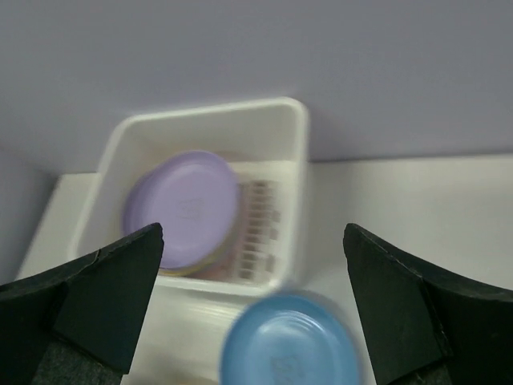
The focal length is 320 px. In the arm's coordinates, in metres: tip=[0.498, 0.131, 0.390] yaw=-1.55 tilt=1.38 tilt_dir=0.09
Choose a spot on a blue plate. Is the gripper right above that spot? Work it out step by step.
Blue plate: at (288, 343)
Going straight down, the gripper lands at: (348, 318)
Offset right in the picture ≈ -0.089 m
Offset up in the picture ≈ -0.034 m
Picture right, in the arm's axes = (cos(yaw), sin(yaw)) = (cos(-1.55), sin(-1.55)) = (0.021, -1.000)
Picture up, in the arm's axes = (-sin(yaw), cos(yaw)) = (1.000, 0.021)
Move = offset right * picture right + offset up * picture up = -0.089 * (0.021, -1.000) + (-0.034) * (1.000, 0.021) = (-0.036, 0.088) m
Target = tip + move = (0.498, 0.131) + (-0.036, 0.088) = (0.462, 0.219) m
Distance to move = sqrt((-0.036)^2 + 0.088^2) = 0.095 m
Lined up (within 0.02 m)? 0.095 >= 0.02, so no
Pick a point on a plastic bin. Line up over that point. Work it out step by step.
Plastic bin: at (298, 136)
Going straight down, the gripper lands at: (348, 318)
Offset right in the picture ≈ -0.020 m
Offset up in the picture ≈ 0.205 m
Picture right, in the arm's axes = (cos(yaw), sin(yaw)) = (cos(-1.55), sin(-1.55)) = (0.021, -1.000)
Picture up, in the arm's axes = (-sin(yaw), cos(yaw)) = (1.000, 0.021)
Move = offset right * picture right + offset up * picture up = -0.020 * (0.021, -1.000) + 0.205 * (1.000, 0.021) = (0.205, 0.024) m
Target = tip + move = (0.498, 0.131) + (0.205, 0.024) = (0.703, 0.155) m
Distance to move = sqrt(0.205^2 + 0.024^2) = 0.206 m
Lined up already (within 0.02 m)? 0.206 >= 0.02, so no
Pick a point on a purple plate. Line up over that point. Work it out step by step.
Purple plate: at (183, 208)
Going straight down, the gripper lands at: (348, 318)
Offset right in the picture ≈ -0.230 m
Offset up in the picture ≈ 0.160 m
Picture right, in the arm's axes = (cos(yaw), sin(yaw)) = (cos(-1.55), sin(-1.55)) = (0.021, -1.000)
Picture up, in the arm's axes = (-sin(yaw), cos(yaw)) = (1.000, 0.021)
Move = offset right * picture right + offset up * picture up = -0.230 * (0.021, -1.000) + 0.160 * (1.000, 0.021) = (0.155, 0.233) m
Target = tip + move = (0.498, 0.131) + (0.155, 0.233) = (0.653, 0.364) m
Distance to move = sqrt(0.155^2 + 0.233^2) = 0.280 m
Lined up already (within 0.02 m)? 0.280 >= 0.02, so no
